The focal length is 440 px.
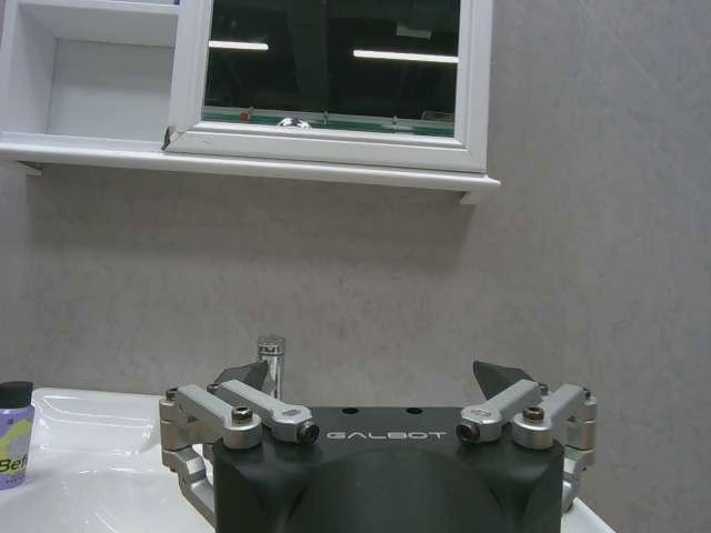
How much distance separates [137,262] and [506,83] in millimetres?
716

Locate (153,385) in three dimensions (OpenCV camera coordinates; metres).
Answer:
(-0.335, 0.198, 0.731)

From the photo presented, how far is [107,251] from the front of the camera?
74.2cm

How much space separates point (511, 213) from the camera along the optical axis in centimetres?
74.6

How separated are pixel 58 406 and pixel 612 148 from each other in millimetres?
1035

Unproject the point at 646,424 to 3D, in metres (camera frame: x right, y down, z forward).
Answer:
(0.502, 0.263, 0.726)

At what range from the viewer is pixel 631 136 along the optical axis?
0.753 m

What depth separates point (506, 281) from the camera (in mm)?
741

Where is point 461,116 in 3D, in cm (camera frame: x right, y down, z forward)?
(16.7, -23.2, 64.7)

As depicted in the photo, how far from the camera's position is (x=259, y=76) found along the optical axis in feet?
2.204

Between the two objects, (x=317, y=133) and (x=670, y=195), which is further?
(x=670, y=195)

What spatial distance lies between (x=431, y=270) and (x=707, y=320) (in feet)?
1.579

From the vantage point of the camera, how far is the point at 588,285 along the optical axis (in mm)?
739

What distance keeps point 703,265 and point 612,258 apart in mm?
158

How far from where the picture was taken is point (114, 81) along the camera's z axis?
759 millimetres

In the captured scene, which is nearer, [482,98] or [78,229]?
[482,98]

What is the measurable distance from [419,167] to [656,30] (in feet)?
1.761

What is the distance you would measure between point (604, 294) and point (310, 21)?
2.197ft

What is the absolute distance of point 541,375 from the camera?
73.5 cm

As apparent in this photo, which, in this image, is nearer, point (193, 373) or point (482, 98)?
point (482, 98)

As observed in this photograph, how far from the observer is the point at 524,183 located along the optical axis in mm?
749
